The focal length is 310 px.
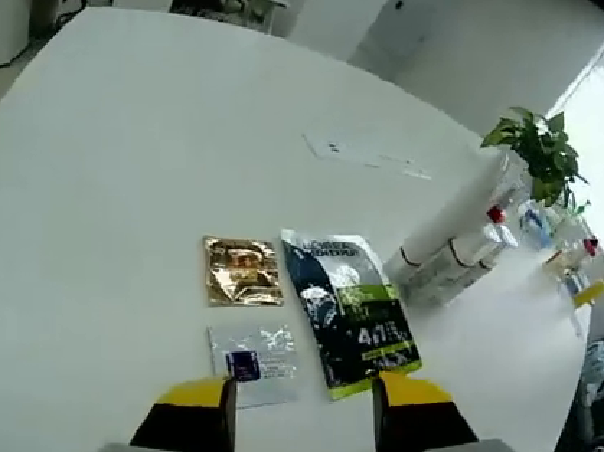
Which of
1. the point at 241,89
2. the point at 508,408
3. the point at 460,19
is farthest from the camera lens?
the point at 460,19

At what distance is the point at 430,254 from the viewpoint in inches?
10.84

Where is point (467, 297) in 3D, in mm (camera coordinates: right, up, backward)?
(233, -98, -375)

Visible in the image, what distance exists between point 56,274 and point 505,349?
526 mm

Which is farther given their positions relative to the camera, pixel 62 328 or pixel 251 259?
pixel 251 259

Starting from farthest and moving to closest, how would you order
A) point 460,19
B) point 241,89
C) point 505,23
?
point 460,19
point 505,23
point 241,89

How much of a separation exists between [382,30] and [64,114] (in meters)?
3.396

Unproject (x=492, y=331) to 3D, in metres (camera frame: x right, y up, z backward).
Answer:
(0.272, -0.148, -0.354)

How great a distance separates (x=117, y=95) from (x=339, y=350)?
0.385 meters

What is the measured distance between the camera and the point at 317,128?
47.2cm

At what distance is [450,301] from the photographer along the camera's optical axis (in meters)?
0.349

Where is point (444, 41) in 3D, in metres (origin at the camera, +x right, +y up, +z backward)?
(1.334, 1.752, -2.244)

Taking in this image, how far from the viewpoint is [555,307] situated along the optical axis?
1.853 ft

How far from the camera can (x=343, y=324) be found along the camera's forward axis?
24.5 centimetres

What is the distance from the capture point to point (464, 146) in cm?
101.3

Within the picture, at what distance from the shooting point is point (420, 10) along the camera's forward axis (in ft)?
7.713

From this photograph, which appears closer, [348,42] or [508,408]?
[508,408]

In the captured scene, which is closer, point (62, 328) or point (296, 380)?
point (62, 328)

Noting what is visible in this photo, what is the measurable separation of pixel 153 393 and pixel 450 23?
3.212 meters

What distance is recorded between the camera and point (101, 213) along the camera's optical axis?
211 millimetres

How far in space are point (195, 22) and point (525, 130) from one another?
1.073 metres

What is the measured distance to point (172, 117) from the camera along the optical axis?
1.077ft

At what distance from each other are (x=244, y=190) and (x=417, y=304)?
22.3cm
